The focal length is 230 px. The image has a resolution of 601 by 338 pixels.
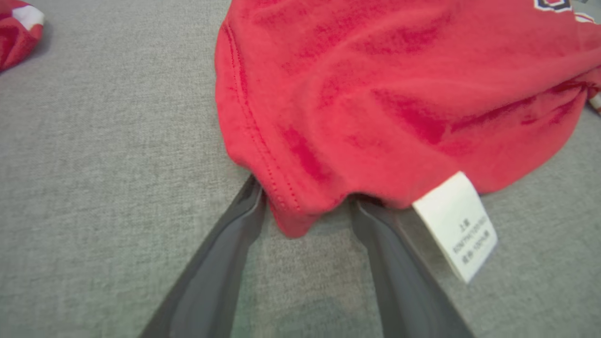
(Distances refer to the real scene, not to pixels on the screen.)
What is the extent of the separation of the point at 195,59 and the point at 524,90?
0.613ft

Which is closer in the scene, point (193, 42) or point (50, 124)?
point (50, 124)

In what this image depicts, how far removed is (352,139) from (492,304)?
0.085 m

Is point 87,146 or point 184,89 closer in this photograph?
point 87,146

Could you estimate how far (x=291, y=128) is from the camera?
10.4 centimetres

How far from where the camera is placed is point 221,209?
0.094 metres

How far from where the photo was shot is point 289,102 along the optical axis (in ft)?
0.372

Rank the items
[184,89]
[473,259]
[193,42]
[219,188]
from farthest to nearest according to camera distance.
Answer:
[193,42], [184,89], [219,188], [473,259]

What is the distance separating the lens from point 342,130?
0.100 metres

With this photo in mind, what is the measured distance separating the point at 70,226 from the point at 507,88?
0.677ft

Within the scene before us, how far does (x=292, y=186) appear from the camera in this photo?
86mm

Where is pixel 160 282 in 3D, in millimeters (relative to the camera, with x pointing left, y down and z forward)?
(50, 43, 80)

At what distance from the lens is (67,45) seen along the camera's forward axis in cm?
14.9

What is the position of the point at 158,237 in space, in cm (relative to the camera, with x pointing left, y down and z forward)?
(5.5, 3.0, 8.7)

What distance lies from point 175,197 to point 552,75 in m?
0.201

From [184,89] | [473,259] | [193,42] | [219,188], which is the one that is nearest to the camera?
[473,259]

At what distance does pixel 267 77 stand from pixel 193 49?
0.065 meters

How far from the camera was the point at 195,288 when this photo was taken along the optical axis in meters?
0.058

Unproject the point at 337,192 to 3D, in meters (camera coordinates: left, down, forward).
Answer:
(-0.014, 0.011, 0.083)

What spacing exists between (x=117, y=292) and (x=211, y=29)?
0.169 meters

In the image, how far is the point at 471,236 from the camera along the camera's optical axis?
8.1 cm

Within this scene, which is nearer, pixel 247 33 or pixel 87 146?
pixel 87 146

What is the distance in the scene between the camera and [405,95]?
0.104 meters
